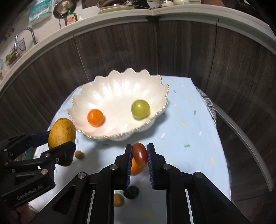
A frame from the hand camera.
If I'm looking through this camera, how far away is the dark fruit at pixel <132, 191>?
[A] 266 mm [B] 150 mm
[B] 150 mm
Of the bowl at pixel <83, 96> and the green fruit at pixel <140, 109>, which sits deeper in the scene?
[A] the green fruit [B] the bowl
[B] the bowl
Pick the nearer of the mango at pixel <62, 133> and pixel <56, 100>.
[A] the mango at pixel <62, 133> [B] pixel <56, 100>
[A] the mango at pixel <62, 133>
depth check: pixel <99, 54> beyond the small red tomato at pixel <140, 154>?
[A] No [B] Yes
[B] Yes
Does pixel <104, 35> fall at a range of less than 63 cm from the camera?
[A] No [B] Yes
[B] Yes
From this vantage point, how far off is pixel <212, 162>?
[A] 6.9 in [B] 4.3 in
[A] 6.9 in
